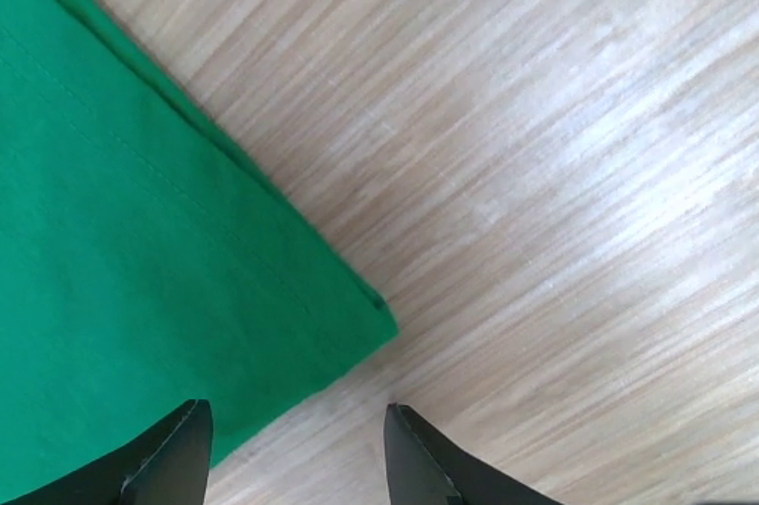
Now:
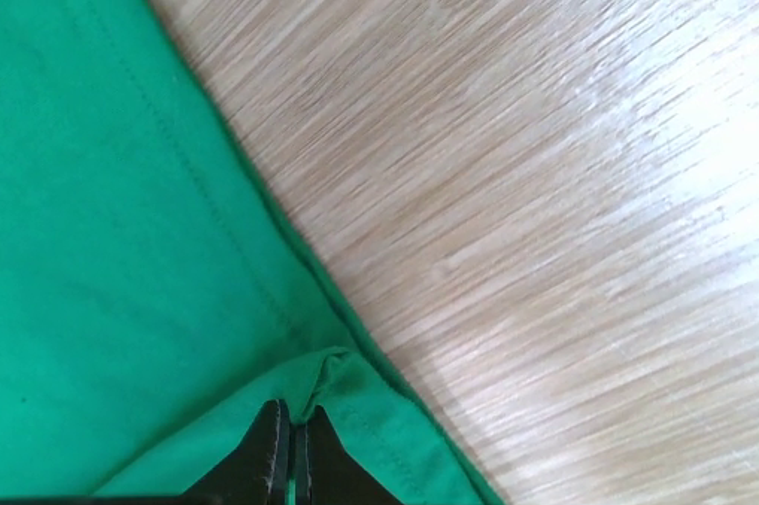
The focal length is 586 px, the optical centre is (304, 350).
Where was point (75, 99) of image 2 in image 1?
out of view
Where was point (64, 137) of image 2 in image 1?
out of view
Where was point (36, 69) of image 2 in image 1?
out of view
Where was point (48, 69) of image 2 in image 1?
out of view
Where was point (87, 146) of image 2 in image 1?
out of view
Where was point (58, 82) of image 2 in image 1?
out of view
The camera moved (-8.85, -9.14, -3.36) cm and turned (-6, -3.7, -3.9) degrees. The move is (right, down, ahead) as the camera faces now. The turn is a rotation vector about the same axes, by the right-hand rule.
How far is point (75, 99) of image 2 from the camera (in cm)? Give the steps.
Same point in image 1: out of view, so can't triangulate
Depth ≈ 16.0 cm
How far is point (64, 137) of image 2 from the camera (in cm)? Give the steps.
Same point in image 1: out of view, so can't triangulate
Depth ≈ 16.6 cm
